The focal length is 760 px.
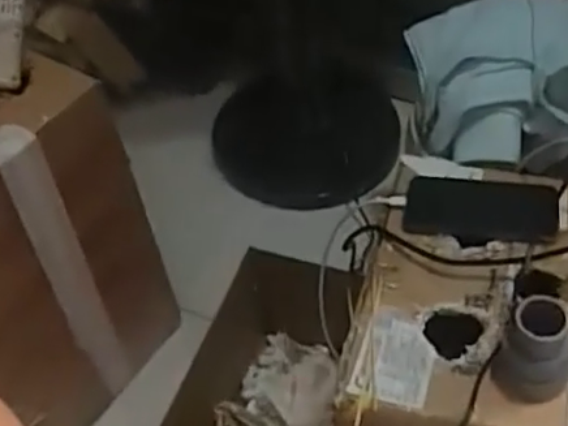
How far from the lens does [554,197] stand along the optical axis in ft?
2.623

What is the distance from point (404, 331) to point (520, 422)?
5.36 inches

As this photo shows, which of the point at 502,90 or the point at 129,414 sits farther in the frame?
the point at 129,414

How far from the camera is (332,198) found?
1535mm

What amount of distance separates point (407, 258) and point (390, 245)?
1.05 inches

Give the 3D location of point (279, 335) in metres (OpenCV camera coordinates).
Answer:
(-0.005, 0.210, 1.353)

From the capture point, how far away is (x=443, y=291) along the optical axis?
0.762 meters

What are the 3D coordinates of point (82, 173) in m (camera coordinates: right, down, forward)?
(-0.298, -0.061, 1.178)

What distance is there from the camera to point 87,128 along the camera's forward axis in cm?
113.1

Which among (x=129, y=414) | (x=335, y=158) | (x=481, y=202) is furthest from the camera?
(x=335, y=158)

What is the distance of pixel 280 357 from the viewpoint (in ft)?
4.414

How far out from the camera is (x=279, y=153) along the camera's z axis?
1.645 metres

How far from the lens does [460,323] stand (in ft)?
2.447

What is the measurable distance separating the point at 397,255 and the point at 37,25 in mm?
1185

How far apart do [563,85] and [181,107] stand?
3.307 ft

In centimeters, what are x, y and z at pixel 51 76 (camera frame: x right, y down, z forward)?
(-29.9, -17.9, 101.6)

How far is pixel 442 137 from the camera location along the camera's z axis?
103.0 cm

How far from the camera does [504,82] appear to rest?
0.974 metres

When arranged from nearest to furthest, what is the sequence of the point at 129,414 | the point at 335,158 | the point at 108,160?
the point at 108,160
the point at 129,414
the point at 335,158

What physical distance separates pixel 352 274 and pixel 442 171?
33.3 centimetres

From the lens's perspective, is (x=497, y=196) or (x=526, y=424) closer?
(x=526, y=424)

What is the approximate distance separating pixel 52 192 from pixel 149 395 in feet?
1.735

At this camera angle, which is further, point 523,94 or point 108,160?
point 108,160
